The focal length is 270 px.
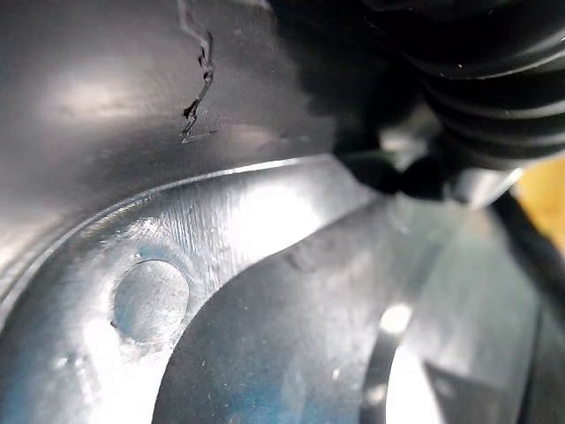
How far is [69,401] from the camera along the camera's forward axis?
0.179 ft

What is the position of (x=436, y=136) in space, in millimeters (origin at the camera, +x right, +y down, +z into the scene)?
(50, -28, 91)

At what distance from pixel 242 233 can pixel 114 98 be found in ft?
0.15

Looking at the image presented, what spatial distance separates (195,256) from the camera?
0.242 feet

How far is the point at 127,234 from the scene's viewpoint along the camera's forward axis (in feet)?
0.22

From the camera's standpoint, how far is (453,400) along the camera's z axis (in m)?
0.11

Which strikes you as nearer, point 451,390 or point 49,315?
point 49,315

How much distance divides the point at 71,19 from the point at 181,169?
3.4cm

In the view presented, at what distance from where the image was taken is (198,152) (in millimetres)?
66

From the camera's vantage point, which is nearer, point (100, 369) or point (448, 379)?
point (100, 369)

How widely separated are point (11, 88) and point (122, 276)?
43mm

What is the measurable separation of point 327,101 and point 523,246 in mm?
149

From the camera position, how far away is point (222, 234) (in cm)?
7.7

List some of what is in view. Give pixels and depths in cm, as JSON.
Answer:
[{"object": "housing", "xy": [132, 106], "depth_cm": 4.9}]

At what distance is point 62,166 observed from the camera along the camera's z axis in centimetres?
5.0

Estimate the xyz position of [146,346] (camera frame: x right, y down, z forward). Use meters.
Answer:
(-0.035, 0.032, 0.066)

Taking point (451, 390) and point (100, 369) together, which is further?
point (451, 390)

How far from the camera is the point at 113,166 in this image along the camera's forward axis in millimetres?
57
